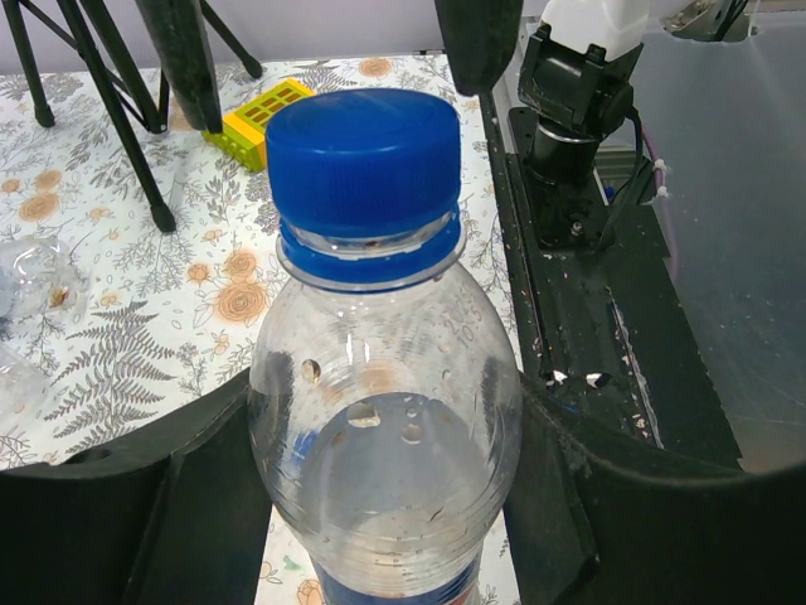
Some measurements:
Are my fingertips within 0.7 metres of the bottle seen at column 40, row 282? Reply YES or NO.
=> YES.
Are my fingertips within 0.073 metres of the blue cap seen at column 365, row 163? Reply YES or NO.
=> NO.
